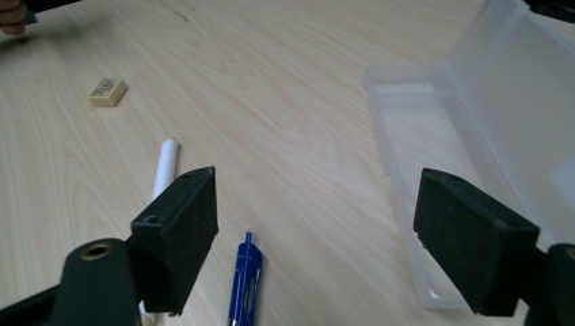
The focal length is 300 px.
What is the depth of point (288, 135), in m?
0.257
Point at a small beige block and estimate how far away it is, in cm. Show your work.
Location: (109, 91)
Edge pixels: (97, 106), (118, 79)
Size in pixels = √((118 − 97)² + (106 − 79)²) = 34 px
Physical size ≈ 3.4 cm
Distance = focal length × physical size / size in pixels = 300 × 3.4 / 34 = 30.0 cm
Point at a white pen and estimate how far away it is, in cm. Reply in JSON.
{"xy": [168, 152], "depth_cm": 23.7}
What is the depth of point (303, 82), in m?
0.306
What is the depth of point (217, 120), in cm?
27.5
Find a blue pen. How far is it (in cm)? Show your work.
Location: (248, 262)
Edge pixels: (235, 277), (258, 280)
Size in pixels = √((258 − 235)² + (280 − 277)²) = 23 px
Physical size ≈ 1.4 cm
Distance = focal length × physical size / size in pixels = 300 × 1.4 / 23 = 18.3 cm
